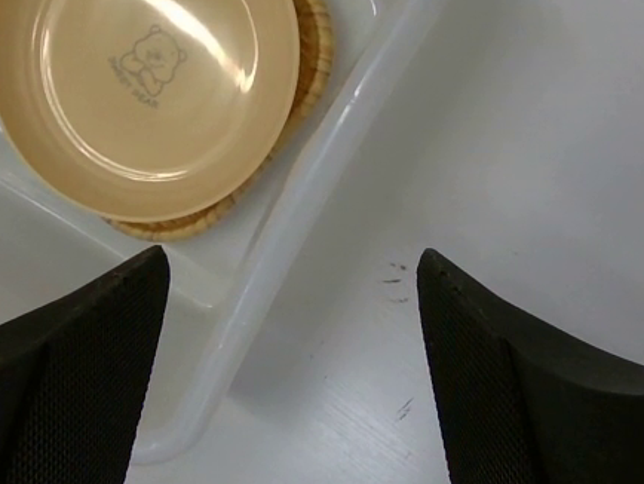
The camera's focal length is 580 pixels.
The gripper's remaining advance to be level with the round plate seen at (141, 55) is 20.5 cm.
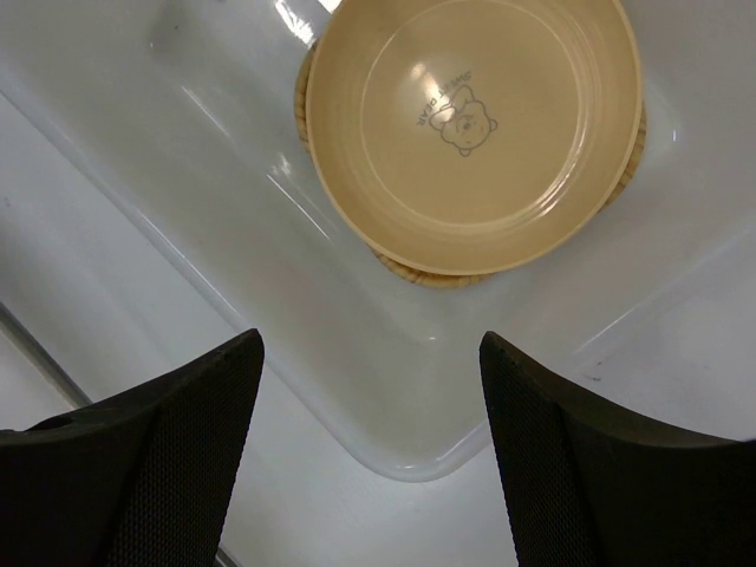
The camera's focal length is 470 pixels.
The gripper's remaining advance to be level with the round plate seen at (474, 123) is 19.0 cm.
